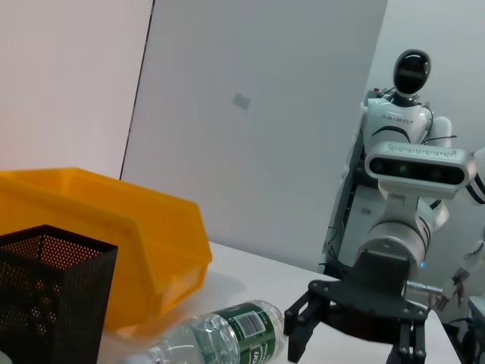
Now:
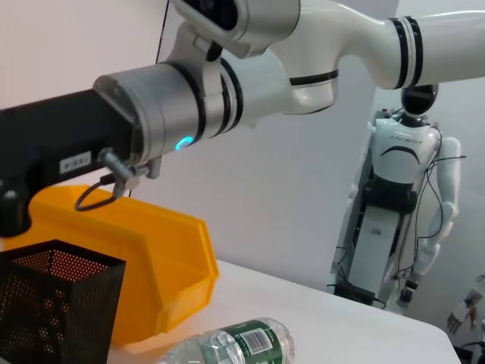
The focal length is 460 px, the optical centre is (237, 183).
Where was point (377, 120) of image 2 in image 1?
[368, 100]
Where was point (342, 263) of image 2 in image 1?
[333, 243]
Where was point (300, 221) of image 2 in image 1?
[292, 203]
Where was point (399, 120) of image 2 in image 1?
[391, 100]
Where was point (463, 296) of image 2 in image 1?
[451, 274]
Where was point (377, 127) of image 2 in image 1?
[369, 107]
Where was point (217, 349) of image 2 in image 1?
[210, 332]
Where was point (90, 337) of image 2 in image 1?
[82, 323]
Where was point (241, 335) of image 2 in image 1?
[234, 318]
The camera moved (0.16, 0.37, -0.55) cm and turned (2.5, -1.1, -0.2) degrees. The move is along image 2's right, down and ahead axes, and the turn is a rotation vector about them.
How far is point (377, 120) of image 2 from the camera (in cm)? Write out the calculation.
Match in image 1: (368, 100)
Lens distortion: small
Without the rotation = (368, 100) rotated by (-2.5, 1.1, 0.2) degrees = (377, 121)
Parallax in y = 121 − 120 = 1 px, too small to triangulate
Estimated depth ≈ 234.9 cm
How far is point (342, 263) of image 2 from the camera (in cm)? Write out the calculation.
Match in image 1: (333, 243)
Lens distortion: small
Without the rotation = (333, 243) rotated by (-2.5, 1.1, 0.2) degrees = (343, 264)
Parallax in x = 343 − 342 = 1 px, too small to triangulate
Estimated depth ≈ 258.4 cm
